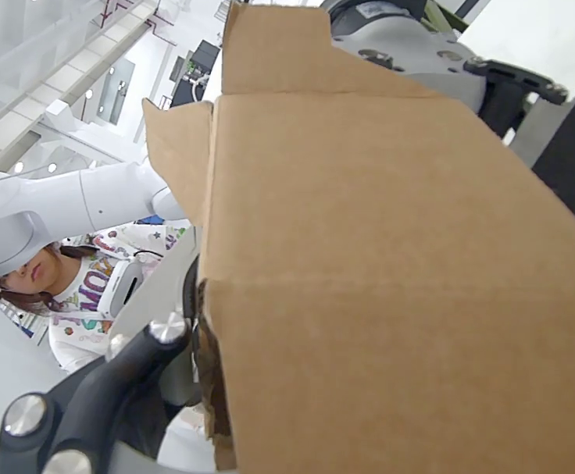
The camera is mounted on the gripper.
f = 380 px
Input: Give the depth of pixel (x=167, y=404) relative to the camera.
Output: Maybe 3 inches.
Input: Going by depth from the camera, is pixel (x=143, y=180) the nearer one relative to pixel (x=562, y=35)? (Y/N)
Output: N
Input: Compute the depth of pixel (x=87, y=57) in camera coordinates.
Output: Approximately 220 inches.
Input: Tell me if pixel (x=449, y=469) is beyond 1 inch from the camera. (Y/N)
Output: Y
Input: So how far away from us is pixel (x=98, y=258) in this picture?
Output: 37 inches, roughly.
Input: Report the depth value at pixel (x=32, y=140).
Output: 196 inches from the camera.
